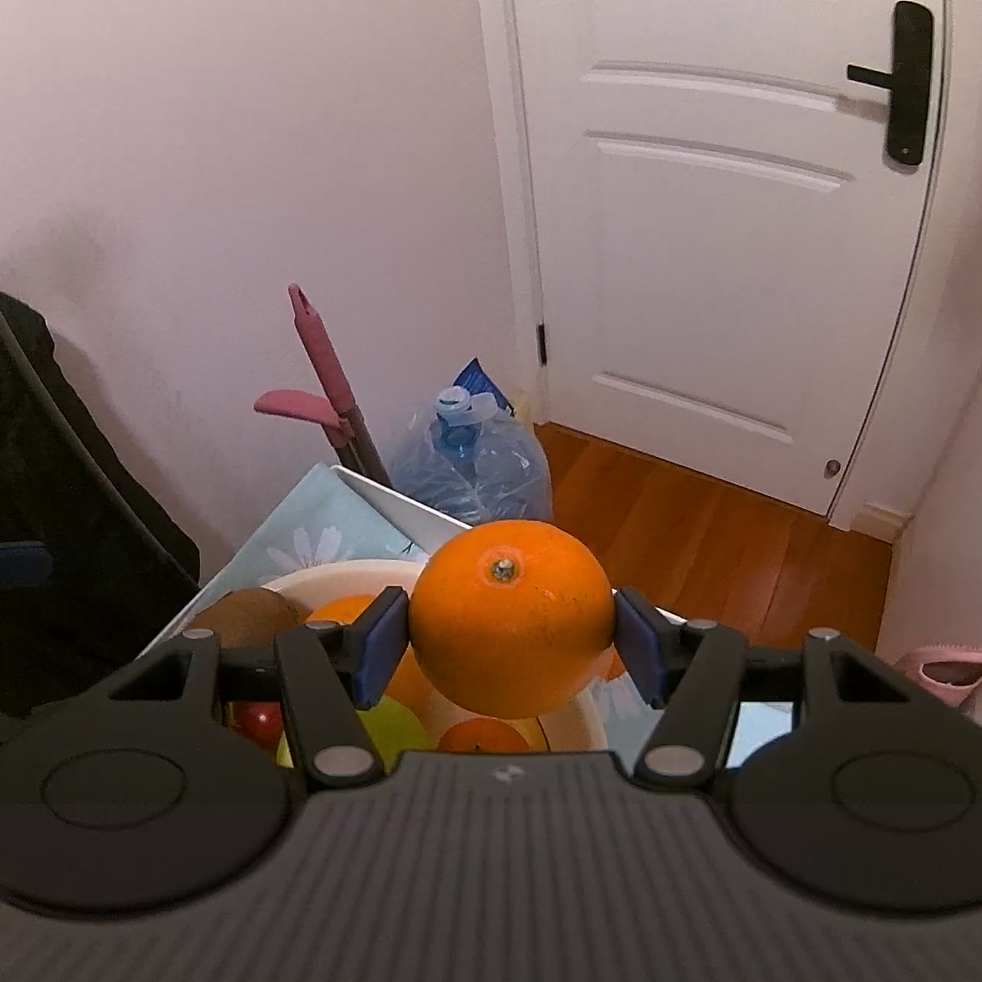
(1) Set the gripper width for the held orange: how wide is it (millimeters)? Digits only.
Solution: 48
(2) Please tell me the depth of the held orange as seen from the camera. Report lengths in millimeters. Digits only.
Solution: 120
